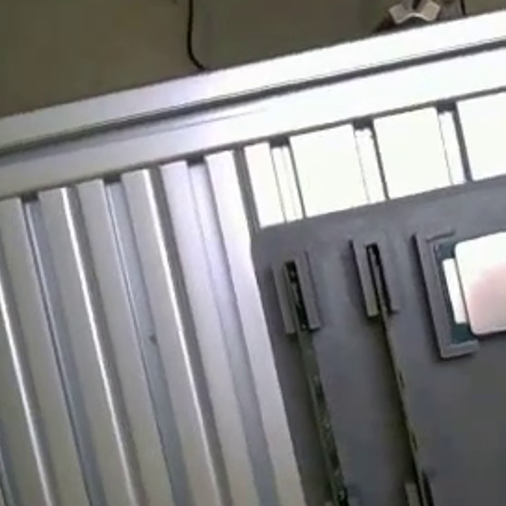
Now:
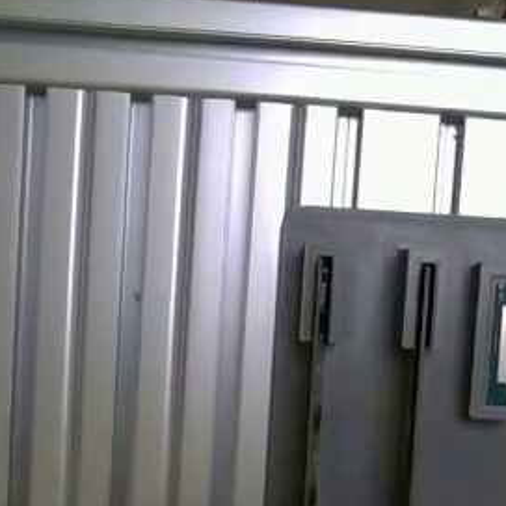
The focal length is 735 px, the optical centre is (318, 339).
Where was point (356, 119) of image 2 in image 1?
[286, 147]
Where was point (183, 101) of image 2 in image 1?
[144, 172]
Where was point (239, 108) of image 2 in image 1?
[190, 165]
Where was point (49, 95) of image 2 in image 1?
[40, 199]
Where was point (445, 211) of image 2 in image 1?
[378, 198]
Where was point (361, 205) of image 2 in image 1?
[309, 213]
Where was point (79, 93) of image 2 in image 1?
[62, 191]
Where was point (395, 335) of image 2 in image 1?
[362, 309]
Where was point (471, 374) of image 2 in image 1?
[434, 323]
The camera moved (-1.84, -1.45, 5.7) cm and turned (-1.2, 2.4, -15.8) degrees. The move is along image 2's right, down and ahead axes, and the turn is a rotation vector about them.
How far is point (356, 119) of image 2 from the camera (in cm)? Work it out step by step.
Match in image 1: (286, 147)
Lens distortion: small
With the camera's turn undone = (286, 147) rotated by (1.2, -2.4, 15.8) degrees = (311, 125)
Shift in x = 311 − 356 = -45 px
Pixels from centre = 311 − 318 = -7 px
Depth = (focal length × move right − pixels from centre × move ahead) ÷ shift = (735 × (-1.84) − (-7) × 5.7) ÷ (-45) = (-1352.4 − (-39.9)) ÷ (-45) = -1312.5 ÷ (-45) = 29.2 cm
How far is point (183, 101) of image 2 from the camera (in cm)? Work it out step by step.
Match in image 1: (144, 172)
Lens distortion: small
With the camera's turn undone = (144, 172) rotated by (1.2, -2.4, 15.8) degrees = (166, 108)
Shift in x = 166 − 183 = -17 px
Pixels from centre = 166 − 318 = -152 px
Depth = (focal length × move right − pixels from centre × move ahead) ÷ shift = (735 × (-1.84) − (-152) × 5.7) ÷ (-17) = (-1352.4 − (-866.4)) ÷ (-17) = -486 ÷ (-17) = 28.6 cm
